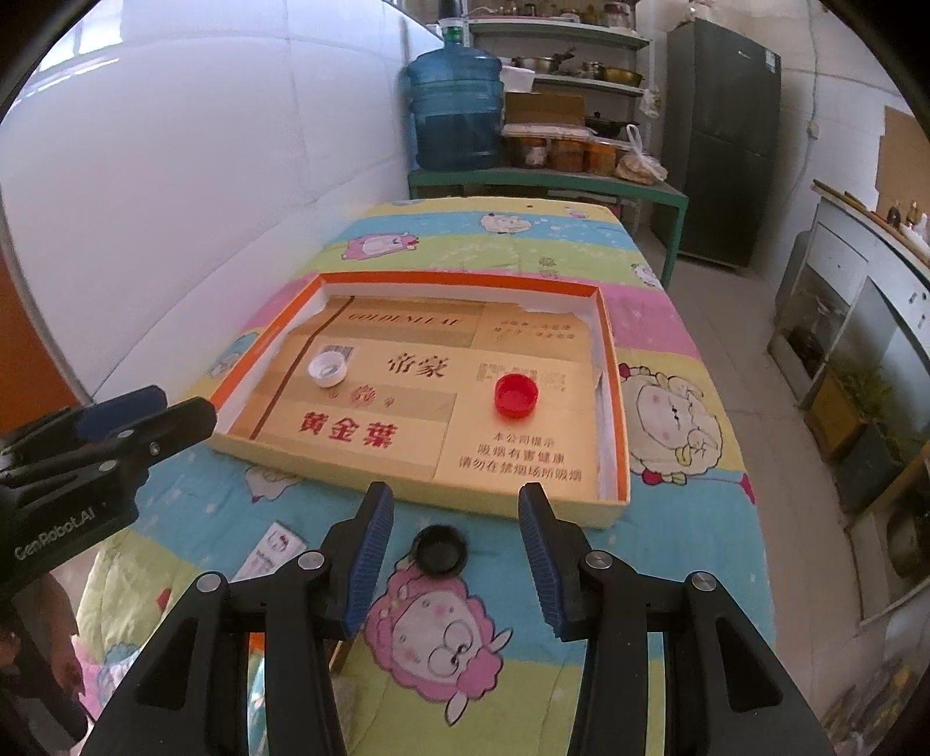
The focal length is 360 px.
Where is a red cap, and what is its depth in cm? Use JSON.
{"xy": [515, 392], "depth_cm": 25.8}
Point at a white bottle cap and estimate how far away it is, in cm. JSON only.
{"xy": [327, 368], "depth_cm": 27.4}
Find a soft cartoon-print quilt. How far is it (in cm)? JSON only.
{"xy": [457, 665], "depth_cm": 14.2}
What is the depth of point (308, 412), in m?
0.263
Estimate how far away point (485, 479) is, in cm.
21.7
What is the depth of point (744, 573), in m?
0.151
